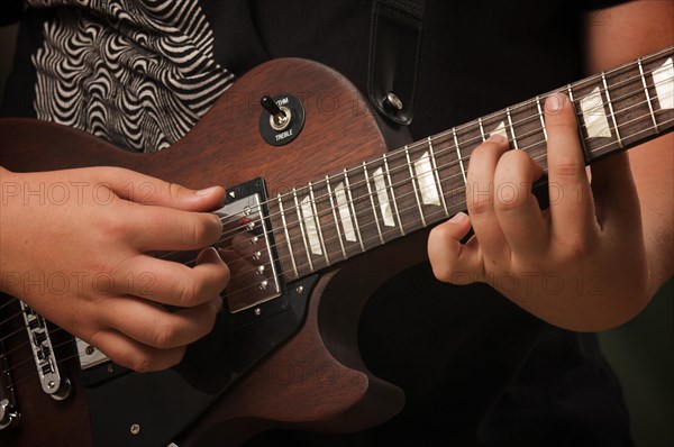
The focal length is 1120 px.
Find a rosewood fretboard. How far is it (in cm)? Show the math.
Pixel: (446, 158)
Edge pixels: (278, 239), (672, 81)
Span in the image = √((672 - 278)² + (239 - 81)²) = 424 px
Real span ≈ 27.0 cm
Distance = focal length × real span / span in the image = 1120 × 27.0 / 424 = 71.3 cm
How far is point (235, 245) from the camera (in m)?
0.776
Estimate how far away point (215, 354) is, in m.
0.777
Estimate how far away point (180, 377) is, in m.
0.784
